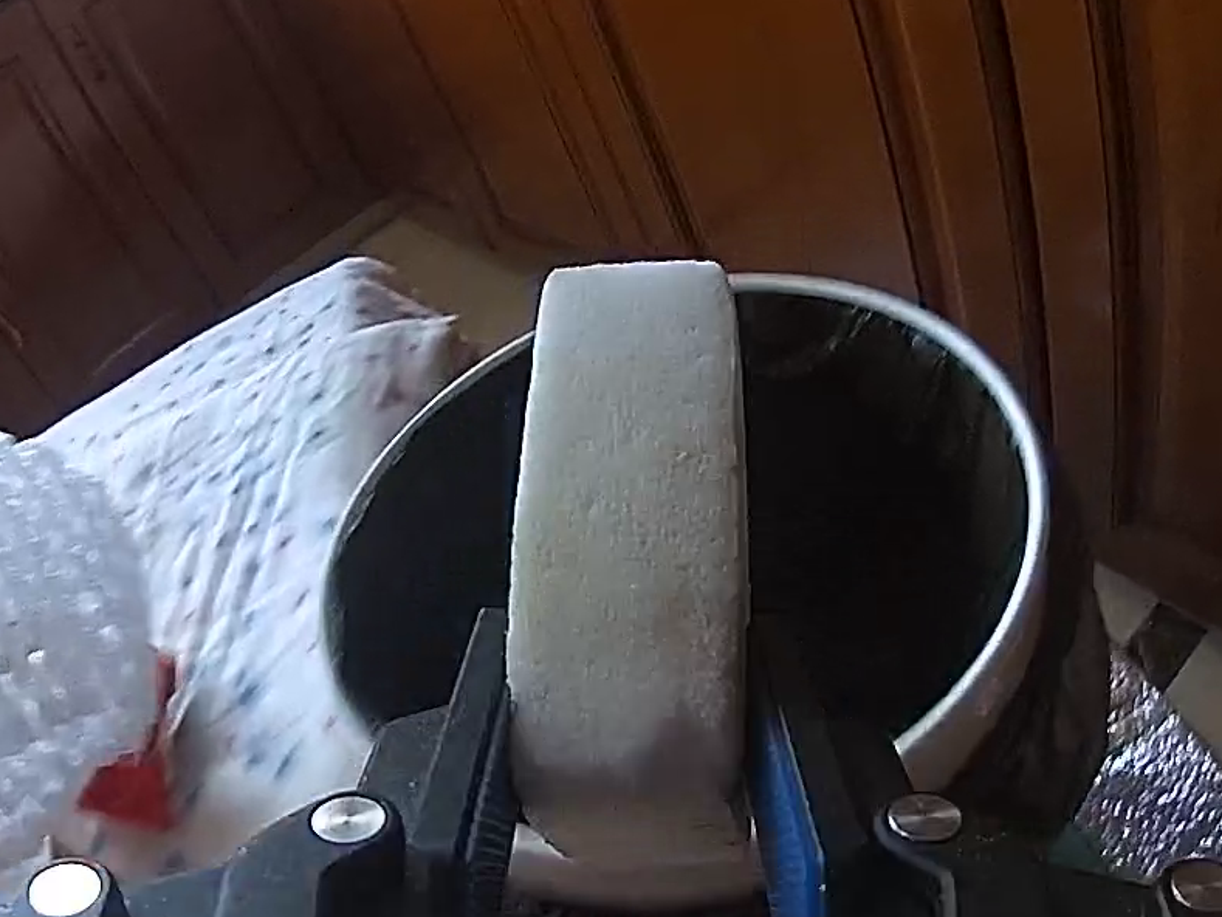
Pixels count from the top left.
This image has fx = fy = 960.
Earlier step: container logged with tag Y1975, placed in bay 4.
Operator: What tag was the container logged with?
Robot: Y1975
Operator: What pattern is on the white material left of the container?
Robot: It has small dark specks scattered over it.
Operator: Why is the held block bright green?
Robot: It isn't bright green; the held block is whitish.
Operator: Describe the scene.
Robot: A gripper with dark jaws holds a pale, whitish block in front of a round container with a dark interior and a light rim. White speckled material and bubble wrap lie to the left, with a bit of red nearby. Brown wooden panelling fills the background.
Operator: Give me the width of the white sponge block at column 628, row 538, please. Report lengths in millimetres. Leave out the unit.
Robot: 28
